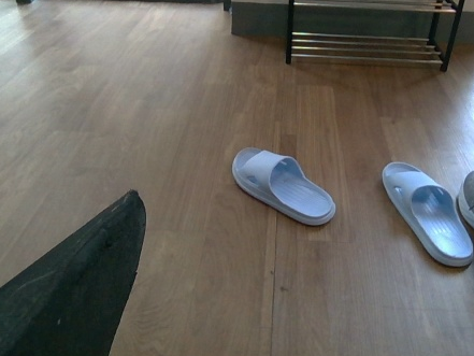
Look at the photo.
The estimate for the length of the slides is 23.0 centimeters.
The z-distance from the camera to the slides is 81.5 centimeters.
